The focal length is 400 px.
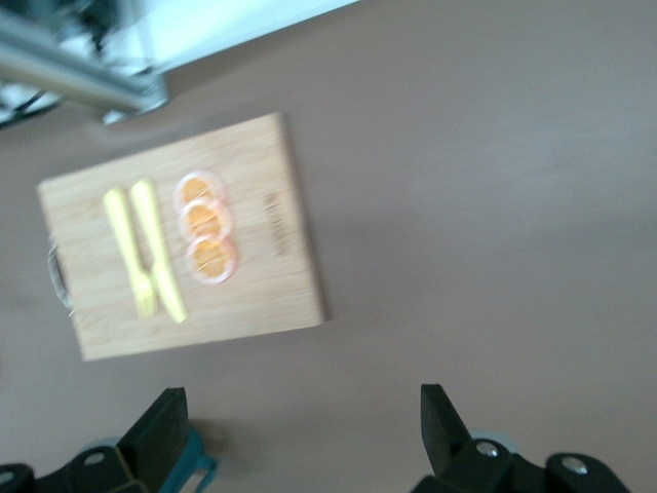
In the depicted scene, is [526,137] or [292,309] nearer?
[526,137]

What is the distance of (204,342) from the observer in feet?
1.570

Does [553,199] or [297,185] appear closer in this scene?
[553,199]

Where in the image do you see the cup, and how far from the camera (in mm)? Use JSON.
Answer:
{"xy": [197, 467], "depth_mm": 486}

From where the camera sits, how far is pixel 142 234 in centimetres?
46.6

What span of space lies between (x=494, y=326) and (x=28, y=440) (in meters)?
0.665

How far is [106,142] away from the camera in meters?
0.493

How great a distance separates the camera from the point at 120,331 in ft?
1.640

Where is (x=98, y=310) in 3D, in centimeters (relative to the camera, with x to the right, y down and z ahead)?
(-29.6, 8.0, 50.1)

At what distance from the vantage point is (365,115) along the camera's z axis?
1.378 feet

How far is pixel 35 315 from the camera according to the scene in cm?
54.5

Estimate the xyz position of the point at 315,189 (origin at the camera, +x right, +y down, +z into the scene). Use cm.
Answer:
(-1.7, -6.5, 44.1)

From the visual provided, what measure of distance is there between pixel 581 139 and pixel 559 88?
0.053 metres

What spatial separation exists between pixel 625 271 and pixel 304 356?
1.132ft

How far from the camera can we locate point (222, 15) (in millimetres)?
434

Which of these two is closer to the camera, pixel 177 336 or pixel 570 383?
pixel 570 383

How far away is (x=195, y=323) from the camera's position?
475 millimetres

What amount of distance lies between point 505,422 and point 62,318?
57.2 centimetres
